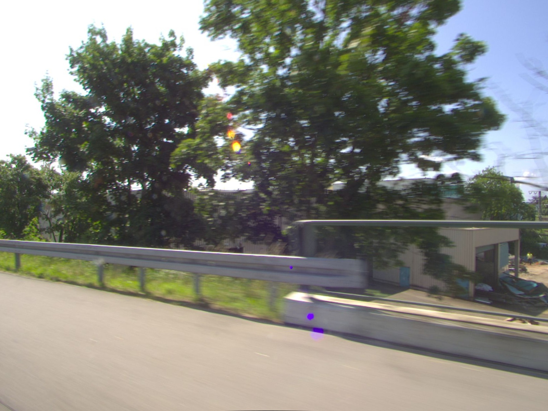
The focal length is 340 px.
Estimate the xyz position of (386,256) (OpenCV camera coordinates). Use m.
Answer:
(3.58, 1.56, 10.73)

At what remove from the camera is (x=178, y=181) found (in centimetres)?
1515

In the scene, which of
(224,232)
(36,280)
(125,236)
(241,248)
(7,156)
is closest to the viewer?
(36,280)

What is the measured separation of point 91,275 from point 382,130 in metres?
6.83

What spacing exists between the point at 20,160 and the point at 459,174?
71.8 ft

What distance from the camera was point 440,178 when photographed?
9.72 metres

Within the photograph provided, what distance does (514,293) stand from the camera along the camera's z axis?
29616mm

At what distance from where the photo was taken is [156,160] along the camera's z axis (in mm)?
12916

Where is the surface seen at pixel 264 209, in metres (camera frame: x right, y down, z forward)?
(-0.27, 0.11, 9.08)

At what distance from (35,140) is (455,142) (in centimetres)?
1390

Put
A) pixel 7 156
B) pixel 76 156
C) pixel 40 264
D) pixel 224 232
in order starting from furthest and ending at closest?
pixel 7 156 > pixel 76 156 > pixel 224 232 > pixel 40 264

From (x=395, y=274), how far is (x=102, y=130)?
3075 cm

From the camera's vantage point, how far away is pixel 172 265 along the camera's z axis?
510 centimetres

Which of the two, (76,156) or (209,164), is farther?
(76,156)

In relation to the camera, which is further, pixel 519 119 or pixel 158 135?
pixel 158 135

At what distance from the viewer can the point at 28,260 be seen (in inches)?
357

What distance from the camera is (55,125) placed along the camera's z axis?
12684mm

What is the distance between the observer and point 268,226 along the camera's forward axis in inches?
397

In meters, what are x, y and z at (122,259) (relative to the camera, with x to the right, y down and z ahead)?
(-2.64, 0.90, 5.76)

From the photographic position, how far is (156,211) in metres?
13.6

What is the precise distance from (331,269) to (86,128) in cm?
1035

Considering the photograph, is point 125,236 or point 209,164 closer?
point 209,164

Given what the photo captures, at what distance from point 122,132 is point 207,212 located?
24.2ft
